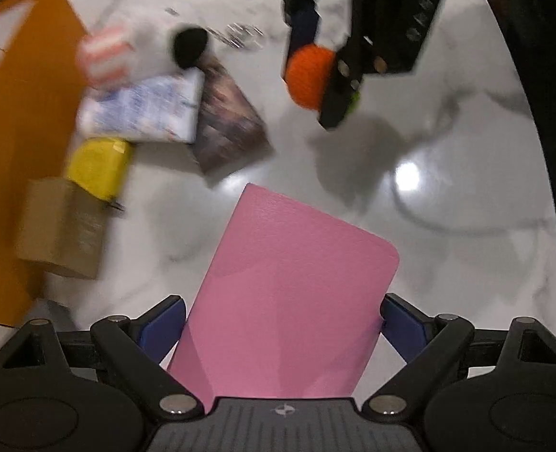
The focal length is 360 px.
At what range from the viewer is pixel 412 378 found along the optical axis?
69 mm

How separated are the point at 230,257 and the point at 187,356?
41 mm

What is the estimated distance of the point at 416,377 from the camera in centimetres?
6.9

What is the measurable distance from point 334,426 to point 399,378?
2.1 centimetres

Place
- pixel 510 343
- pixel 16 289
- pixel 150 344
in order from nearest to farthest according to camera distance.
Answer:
pixel 510 343 → pixel 150 344 → pixel 16 289

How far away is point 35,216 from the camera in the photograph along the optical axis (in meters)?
0.218

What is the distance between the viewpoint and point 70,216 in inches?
8.77

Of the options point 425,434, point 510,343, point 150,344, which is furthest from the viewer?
point 150,344

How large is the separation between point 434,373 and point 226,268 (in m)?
0.081

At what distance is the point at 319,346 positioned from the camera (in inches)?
4.85

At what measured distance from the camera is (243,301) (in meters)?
0.126

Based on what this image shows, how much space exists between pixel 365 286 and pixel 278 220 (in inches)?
1.59

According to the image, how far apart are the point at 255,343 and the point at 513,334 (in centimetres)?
8.5

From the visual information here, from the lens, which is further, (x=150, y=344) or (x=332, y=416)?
(x=150, y=344)

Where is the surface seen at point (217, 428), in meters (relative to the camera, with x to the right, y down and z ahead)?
(-0.011, 0.036, 0.055)

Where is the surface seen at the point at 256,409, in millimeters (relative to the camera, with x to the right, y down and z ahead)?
(-4, 35, 62)

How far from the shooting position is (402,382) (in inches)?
2.67

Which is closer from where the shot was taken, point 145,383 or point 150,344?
point 145,383

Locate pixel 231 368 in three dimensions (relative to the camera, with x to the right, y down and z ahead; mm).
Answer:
(-17, 52, 122)

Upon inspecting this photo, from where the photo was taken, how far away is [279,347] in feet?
0.404

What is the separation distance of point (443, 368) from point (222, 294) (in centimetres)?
8.1

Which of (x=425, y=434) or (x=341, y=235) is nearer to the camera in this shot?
(x=425, y=434)

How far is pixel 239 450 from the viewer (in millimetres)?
50
